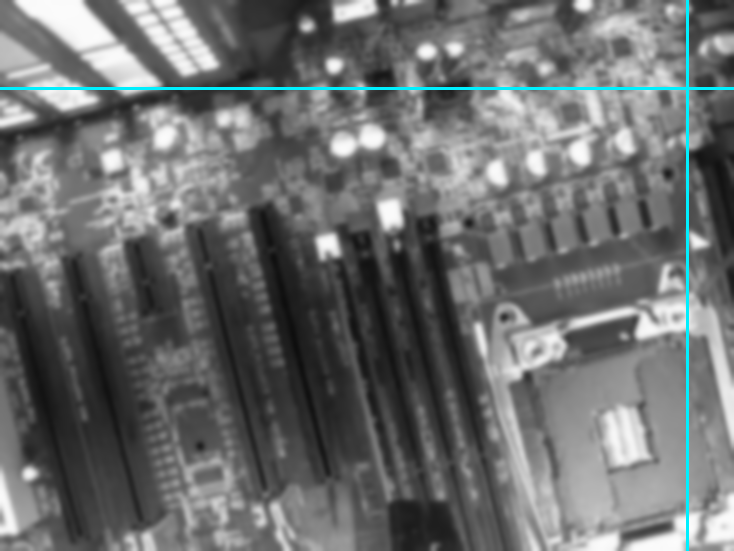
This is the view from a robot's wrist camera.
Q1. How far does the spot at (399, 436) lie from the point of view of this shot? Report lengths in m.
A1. about 0.217 meters

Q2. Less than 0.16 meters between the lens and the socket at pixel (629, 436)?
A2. no

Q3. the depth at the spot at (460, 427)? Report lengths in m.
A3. about 0.218 meters

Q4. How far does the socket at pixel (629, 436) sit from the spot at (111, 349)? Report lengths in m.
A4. about 0.170 meters

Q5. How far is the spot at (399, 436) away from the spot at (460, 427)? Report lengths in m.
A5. about 0.020 meters

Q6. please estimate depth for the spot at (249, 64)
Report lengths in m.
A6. about 0.223 meters

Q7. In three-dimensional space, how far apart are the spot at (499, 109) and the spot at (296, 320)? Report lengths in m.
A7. about 0.095 meters

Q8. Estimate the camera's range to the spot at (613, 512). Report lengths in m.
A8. about 0.214 meters

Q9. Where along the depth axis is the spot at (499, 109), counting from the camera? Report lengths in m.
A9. about 0.225 meters

